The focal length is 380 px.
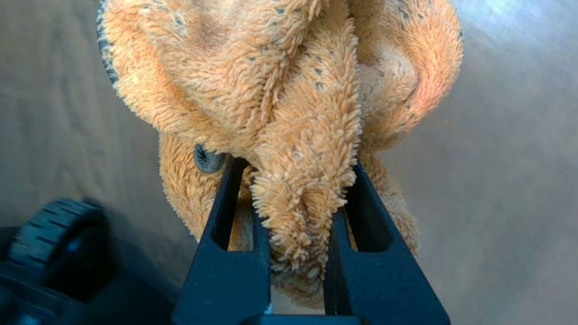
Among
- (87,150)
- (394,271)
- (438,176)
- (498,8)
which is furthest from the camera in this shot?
(87,150)

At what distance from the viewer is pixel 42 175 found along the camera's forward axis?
534 mm

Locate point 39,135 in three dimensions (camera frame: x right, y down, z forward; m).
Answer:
(-0.350, -0.038, 0.502)

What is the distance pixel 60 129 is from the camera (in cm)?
49.0

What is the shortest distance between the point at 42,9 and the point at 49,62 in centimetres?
6.5

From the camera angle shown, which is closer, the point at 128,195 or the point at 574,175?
the point at 574,175

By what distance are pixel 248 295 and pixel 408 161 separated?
362 millimetres

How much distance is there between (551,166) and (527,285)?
0.152 m

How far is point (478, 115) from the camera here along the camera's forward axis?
37.4cm

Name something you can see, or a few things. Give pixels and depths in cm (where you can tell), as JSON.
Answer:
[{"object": "floor", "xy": [528, 157], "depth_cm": 38.2}, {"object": "cloth", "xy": [286, 69]}]

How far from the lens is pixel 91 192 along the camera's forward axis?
52.8 centimetres

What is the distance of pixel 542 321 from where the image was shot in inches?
18.62

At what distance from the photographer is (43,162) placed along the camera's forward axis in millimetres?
523

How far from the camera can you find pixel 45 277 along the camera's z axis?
416 millimetres

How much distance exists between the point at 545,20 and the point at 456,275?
28.2 centimetres

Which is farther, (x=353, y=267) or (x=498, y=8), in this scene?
(x=498, y=8)

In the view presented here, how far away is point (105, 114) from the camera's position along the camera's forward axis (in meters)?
0.465

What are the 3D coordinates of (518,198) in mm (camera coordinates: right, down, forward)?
(232, 36, 403)
